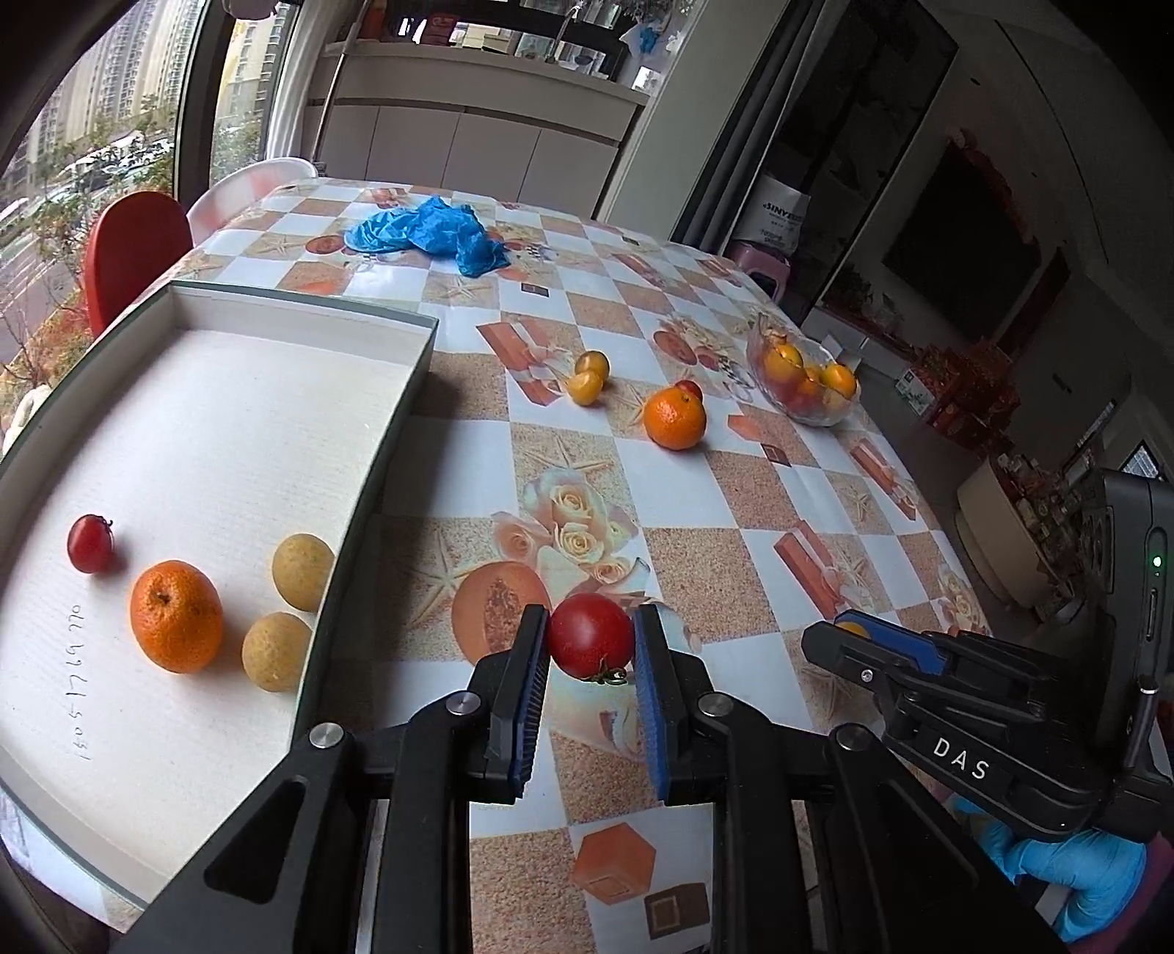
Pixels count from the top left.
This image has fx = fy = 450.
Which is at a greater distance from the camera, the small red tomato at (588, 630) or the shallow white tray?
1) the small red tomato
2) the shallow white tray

2)

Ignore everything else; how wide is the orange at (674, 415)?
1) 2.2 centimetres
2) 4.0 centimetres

2)

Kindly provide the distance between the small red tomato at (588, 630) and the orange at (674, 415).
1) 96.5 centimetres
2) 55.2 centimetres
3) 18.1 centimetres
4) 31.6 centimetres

3)

